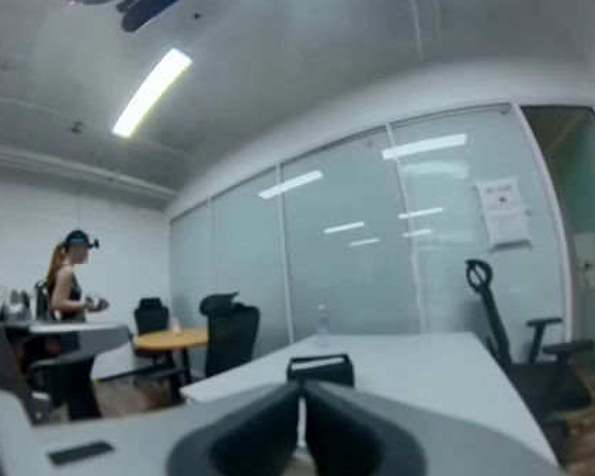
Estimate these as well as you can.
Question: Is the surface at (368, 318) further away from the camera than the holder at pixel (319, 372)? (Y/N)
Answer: Y

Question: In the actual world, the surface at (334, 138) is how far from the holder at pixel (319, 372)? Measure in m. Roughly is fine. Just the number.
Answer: 1.89

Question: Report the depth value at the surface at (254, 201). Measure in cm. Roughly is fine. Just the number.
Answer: 227

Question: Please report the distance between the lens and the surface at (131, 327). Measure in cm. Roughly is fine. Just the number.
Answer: 242

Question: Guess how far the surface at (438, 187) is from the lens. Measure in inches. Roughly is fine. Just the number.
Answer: 54

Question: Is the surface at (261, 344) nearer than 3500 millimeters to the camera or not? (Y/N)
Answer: Y

